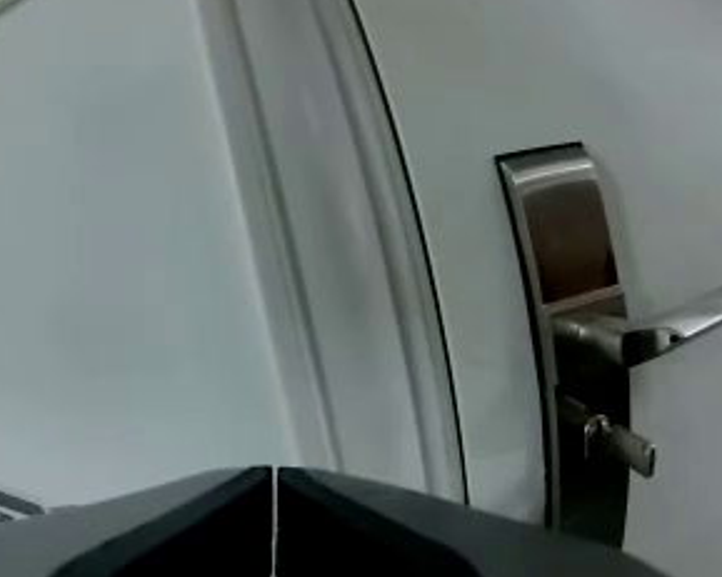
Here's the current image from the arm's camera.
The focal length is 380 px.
i need the depth for the surface at x=505, y=368
(Unit: millimetres) Answer: 257 millimetres
Let me check the distance from the surface at x=510, y=178 to the surface at x=18, y=181. (Unit: millimetres) Answer: 379 millimetres
What's the depth to the surface at x=121, y=186 (millimetres)? Answer: 232 millimetres
How far back from the lens is the surface at x=423, y=196 (millimetres)? Answer: 246 millimetres
Check whether the distance from the camera to the surface at x=510, y=178 exceeds 200 millimetres. Answer: yes
depth from camera for the surface at x=8, y=428
(Unit: millimetres) Answer: 234 millimetres
What is the distance between the camera and the surface at x=51, y=490 (millimetres)? Answer: 240 millimetres
the depth at the surface at x=18, y=181 (millimetres)? Answer: 224 millimetres
